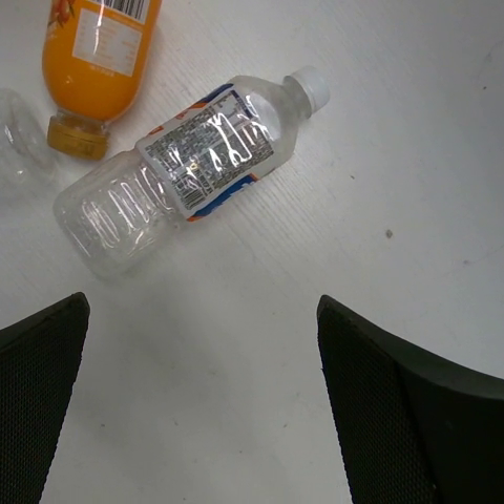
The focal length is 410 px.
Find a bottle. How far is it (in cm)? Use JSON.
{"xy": [98, 39], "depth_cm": 23.9}
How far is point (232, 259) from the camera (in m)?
0.33
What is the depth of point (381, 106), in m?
0.32
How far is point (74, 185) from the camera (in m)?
0.27
